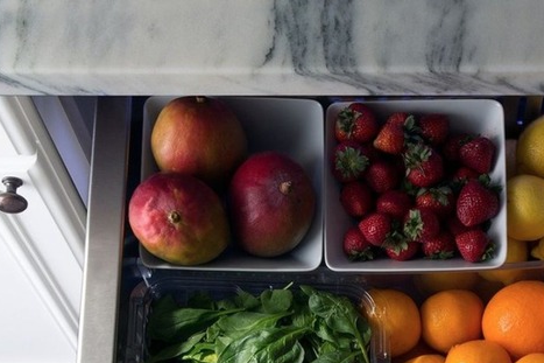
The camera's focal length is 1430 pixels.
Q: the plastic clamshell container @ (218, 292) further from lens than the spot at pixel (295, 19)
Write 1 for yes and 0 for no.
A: 1
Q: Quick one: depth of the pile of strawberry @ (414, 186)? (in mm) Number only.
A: 1207
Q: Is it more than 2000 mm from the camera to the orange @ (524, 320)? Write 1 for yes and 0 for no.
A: 0
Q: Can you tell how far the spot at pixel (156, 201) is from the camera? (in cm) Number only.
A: 113.4
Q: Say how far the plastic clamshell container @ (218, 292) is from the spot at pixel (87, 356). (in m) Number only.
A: 0.192
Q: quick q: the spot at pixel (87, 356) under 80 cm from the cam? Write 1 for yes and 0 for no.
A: 0
